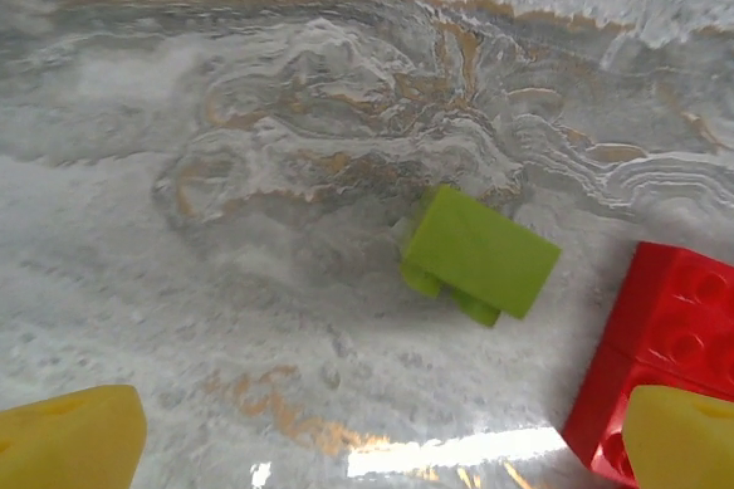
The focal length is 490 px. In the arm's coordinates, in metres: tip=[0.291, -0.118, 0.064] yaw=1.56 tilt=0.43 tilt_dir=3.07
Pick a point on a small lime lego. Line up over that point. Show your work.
Small lime lego: pixel (480, 254)
Going straight down, the gripper lands at: (378, 346)
Gap right in the picture ≈ 0.023 m
Gap up in the picture ≈ 0.029 m
Picture right, in the arm's axes = (cos(yaw), sin(yaw)) = (cos(1.56), sin(1.56)) = (0.011, 1.000)
Picture up, in the arm's axes = (-sin(yaw), cos(yaw)) = (-1.000, 0.011)
Move = gap right · picture right + gap up · picture up = 0.023 · (0.011, 1.000) + 0.029 · (-1.000, 0.011) = (-0.029, 0.023) m
New position = tip + move = (0.291, -0.118) + (-0.029, 0.023) = (0.262, -0.095) m
Length of the move = √((-0.029)² + 0.023²) = 0.037 m
Lined up to begin with (within 0.02 m)? 0.037 ≥ 0.02, so no
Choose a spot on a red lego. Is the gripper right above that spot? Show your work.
Red lego: pixel (696, 329)
Going straight down, the gripper lands at: (378, 346)
Gap right in the picture ≈ 0.082 m
Gap up in the picture ≈ 0.008 m
Picture right, in the arm's axes = (cos(yaw), sin(yaw)) = (cos(1.56), sin(1.56)) = (0.011, 1.000)
Picture up, in the arm's axes = (-sin(yaw), cos(yaw)) = (-1.000, 0.011)
Move = gap right · picture right + gap up · picture up = 0.082 · (0.011, 1.000) + 0.008 · (-1.000, 0.011) = (-0.007, 0.082) m
New position = tip + move = (0.291, -0.118) + (-0.007, 0.082) = (0.284, -0.036) m
Length of the move = √((-0.007)² + 0.082²) = 0.082 m
Lined up (within 0.02 m)? 0.082 ≥ 0.02, so no
